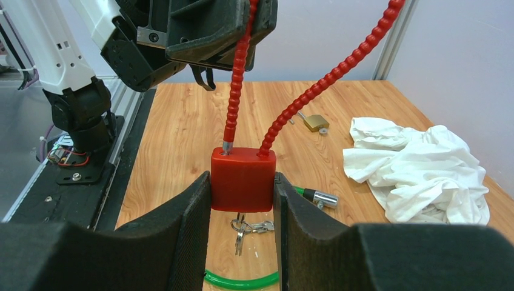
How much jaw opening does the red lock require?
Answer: 3 centimeters
